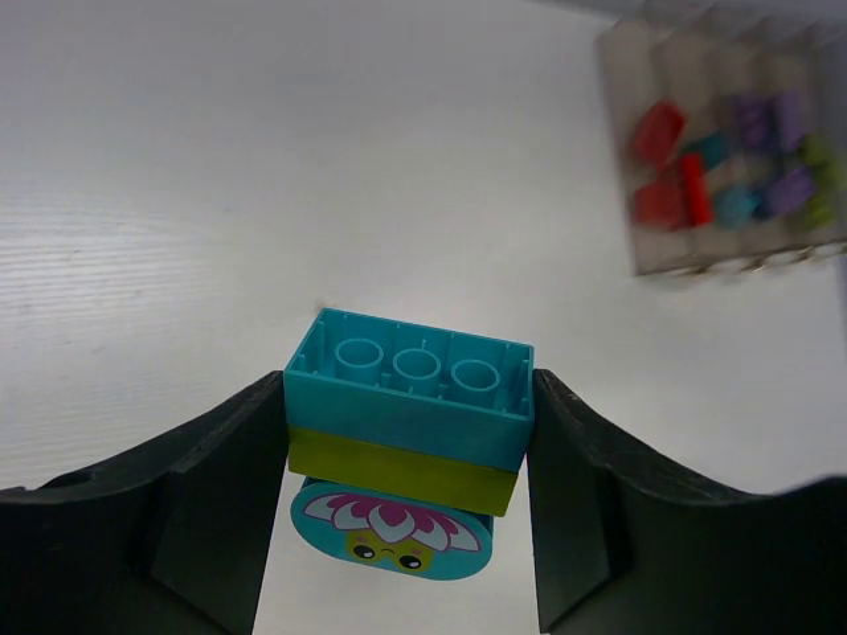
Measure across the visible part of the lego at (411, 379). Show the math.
Physical size ≈ 3.5 cm
Edges: (399, 448), (422, 326)
Apparent size = sqrt((422 - 399)^2 + (448 - 326)^2) = 124 px
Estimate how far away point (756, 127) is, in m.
0.508
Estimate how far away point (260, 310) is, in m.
0.323
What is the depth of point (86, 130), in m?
0.290
